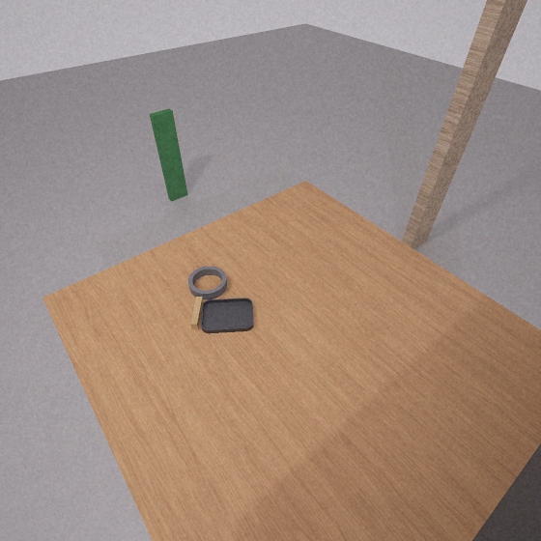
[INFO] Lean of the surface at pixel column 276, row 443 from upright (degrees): 90
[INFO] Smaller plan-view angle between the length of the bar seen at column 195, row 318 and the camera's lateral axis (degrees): 89
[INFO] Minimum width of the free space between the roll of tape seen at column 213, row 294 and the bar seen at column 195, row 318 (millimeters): 8
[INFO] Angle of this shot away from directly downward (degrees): 44
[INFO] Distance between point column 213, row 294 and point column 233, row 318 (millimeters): 83
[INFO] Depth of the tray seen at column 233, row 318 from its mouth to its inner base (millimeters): 10
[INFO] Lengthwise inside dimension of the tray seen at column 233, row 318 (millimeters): 118
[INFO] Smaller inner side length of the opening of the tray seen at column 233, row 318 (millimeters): 86
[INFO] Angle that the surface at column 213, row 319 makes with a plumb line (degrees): 90
